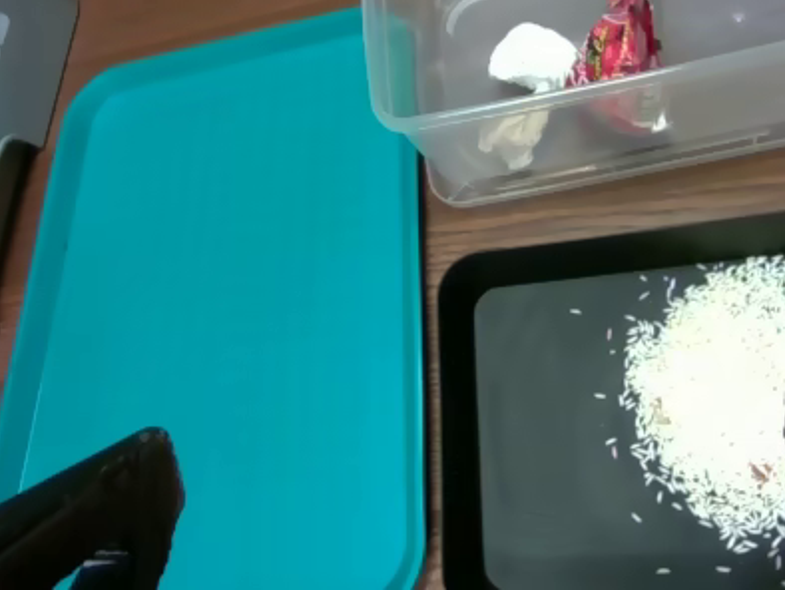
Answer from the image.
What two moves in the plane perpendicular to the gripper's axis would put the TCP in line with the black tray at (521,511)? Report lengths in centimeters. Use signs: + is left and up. [-1.8, -21.2]
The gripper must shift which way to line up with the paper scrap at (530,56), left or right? right
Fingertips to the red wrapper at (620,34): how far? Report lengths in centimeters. 34.8
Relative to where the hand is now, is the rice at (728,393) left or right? right
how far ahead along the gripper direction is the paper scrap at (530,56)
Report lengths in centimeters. 35.0
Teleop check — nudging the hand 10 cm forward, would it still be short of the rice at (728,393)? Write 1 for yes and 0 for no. 1
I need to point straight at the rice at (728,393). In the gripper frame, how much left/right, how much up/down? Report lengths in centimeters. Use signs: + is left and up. [-12.7, -14.9]
